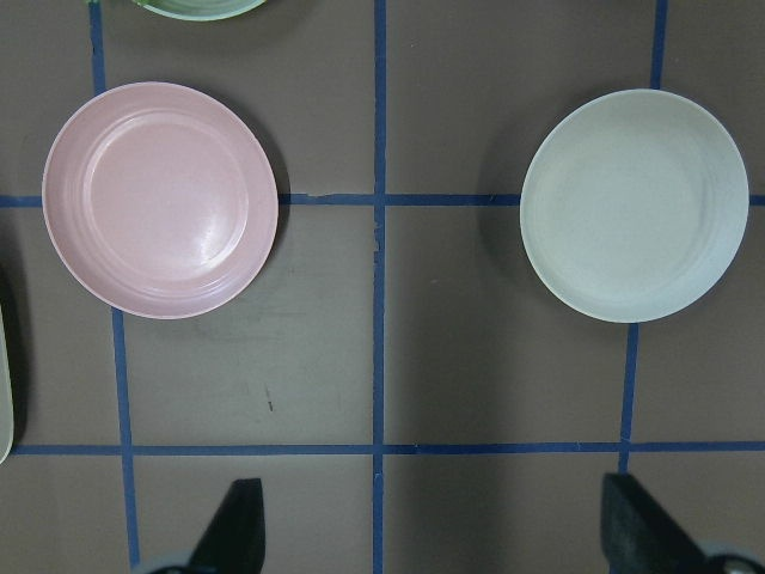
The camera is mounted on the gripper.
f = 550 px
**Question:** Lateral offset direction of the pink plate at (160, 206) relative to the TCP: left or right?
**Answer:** Going by the photo, left.

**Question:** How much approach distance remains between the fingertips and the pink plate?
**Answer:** 346 millimetres or so.

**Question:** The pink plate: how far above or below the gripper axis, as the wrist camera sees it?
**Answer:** Should be 93 millimetres up.

